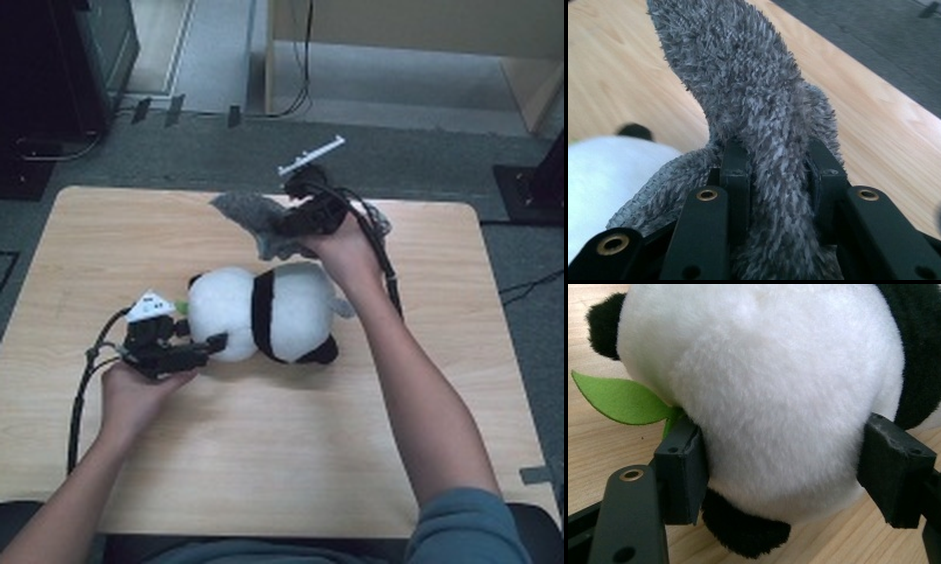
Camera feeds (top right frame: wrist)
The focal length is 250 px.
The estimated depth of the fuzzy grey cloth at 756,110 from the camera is 8.7cm.
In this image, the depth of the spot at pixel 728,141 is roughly 9.2cm.
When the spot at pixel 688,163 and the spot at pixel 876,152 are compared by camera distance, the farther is the spot at pixel 876,152.
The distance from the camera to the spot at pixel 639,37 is 33.6cm.
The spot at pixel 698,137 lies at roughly 27.7cm from the camera.
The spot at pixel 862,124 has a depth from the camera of 27.9cm.
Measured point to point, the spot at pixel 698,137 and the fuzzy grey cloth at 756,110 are 20.1cm apart.
